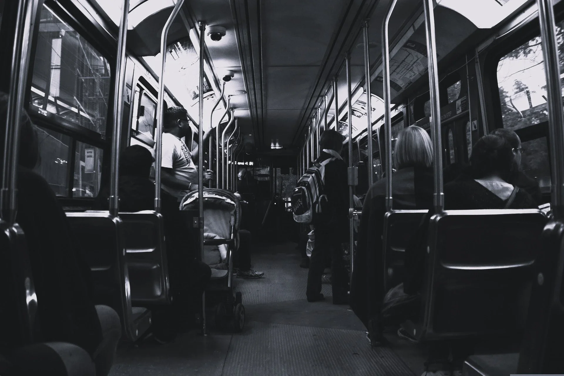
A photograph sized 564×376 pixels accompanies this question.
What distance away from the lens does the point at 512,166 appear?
2.58m

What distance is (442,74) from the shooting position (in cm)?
426

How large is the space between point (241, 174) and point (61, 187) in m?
9.54

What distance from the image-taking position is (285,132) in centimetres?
1029

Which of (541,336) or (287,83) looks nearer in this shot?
(541,336)

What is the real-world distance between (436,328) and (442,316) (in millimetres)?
54

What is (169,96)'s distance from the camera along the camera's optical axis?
5.27 m

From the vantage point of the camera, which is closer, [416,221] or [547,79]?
[547,79]

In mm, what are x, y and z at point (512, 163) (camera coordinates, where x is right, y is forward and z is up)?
(1101, 2137, 116)

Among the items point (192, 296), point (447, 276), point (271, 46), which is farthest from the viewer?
point (271, 46)

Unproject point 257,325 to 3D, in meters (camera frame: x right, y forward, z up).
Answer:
(-0.19, 3.49, -1.07)

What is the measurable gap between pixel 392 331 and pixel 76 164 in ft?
8.22

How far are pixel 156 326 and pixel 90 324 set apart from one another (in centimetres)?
192

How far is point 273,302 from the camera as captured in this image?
4301 millimetres

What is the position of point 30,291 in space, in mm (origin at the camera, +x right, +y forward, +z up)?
(-543, 967, -224)

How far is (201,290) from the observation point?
115 inches

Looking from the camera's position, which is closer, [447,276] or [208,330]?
[447,276]

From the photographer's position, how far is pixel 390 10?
2.24 meters

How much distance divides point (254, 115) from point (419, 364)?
6459mm

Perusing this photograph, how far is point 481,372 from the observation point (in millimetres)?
1187

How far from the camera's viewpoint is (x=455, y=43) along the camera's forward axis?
147 inches

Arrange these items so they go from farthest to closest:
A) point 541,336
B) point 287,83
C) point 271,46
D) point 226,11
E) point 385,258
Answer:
point 287,83
point 271,46
point 226,11
point 385,258
point 541,336

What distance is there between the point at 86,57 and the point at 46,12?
1.85ft
